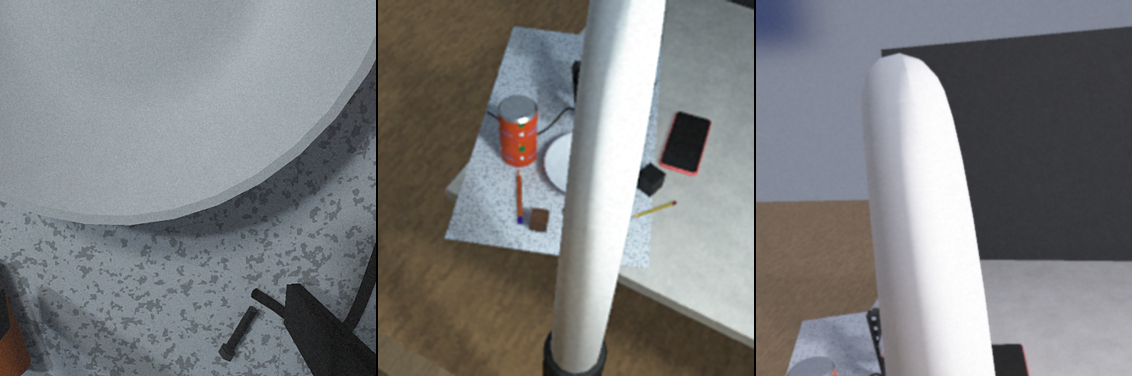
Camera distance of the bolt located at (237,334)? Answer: 5.0 in
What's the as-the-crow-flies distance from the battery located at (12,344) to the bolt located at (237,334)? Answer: 3.7 in
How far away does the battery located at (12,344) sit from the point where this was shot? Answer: 4.5 in
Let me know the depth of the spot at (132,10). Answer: 3.8 in
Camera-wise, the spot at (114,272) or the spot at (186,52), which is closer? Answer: The spot at (186,52)
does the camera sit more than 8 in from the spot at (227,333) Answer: No
